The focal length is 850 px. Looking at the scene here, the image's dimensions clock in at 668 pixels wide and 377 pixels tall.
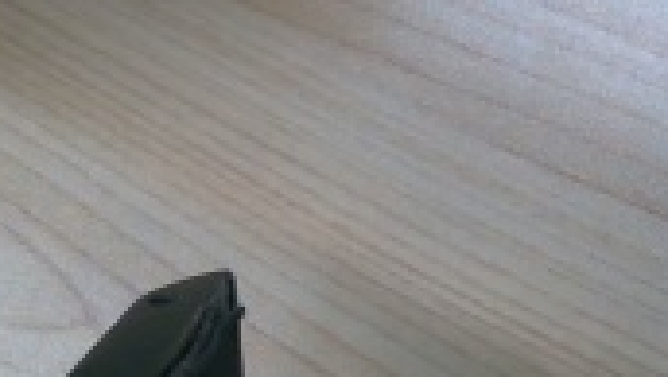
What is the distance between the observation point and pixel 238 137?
0.138 metres

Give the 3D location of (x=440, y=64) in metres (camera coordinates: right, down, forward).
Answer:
(0.017, -0.020, 0.135)

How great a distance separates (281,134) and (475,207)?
3.3cm

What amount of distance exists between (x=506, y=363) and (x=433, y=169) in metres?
0.032

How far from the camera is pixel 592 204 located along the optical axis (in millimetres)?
127

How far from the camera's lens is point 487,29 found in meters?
0.135

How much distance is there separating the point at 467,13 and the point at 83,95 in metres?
0.063

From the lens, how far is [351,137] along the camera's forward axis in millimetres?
135

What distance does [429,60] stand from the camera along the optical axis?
0.135m

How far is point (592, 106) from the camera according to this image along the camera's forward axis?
0.425ft

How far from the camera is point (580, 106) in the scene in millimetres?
130

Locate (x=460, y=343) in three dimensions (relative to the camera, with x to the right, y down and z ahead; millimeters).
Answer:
(19, 24, 126)

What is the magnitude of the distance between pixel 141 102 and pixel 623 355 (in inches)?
3.36

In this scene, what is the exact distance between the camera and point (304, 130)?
13.6 cm

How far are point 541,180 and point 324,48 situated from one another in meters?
0.041

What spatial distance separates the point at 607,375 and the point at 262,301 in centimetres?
5.4

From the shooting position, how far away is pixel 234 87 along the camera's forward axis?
140mm

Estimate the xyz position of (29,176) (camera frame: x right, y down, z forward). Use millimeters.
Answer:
(-48, -2, 142)
